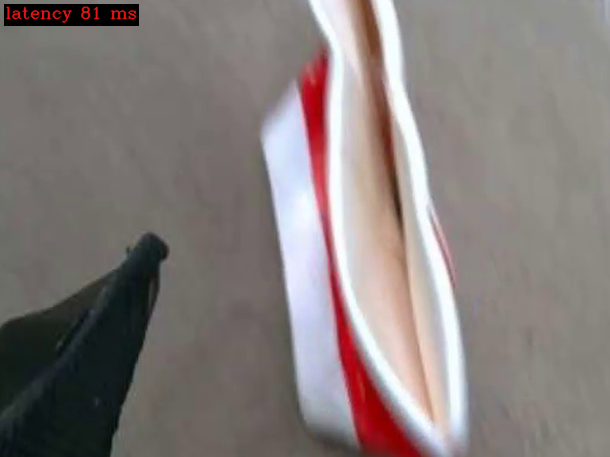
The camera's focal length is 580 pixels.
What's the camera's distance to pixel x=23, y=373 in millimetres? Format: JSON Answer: {"value_mm": 84}
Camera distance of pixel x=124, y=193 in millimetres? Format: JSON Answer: {"value_mm": 237}
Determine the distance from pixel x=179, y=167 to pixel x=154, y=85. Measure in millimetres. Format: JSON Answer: {"value_mm": 35}
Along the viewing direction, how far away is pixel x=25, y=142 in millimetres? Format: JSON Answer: {"value_mm": 236}
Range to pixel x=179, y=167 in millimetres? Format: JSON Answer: {"value_mm": 249}
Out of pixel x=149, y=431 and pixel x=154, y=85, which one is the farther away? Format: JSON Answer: {"value": "pixel x=154, y=85"}
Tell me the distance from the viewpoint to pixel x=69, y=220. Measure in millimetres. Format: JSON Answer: {"value_mm": 226}
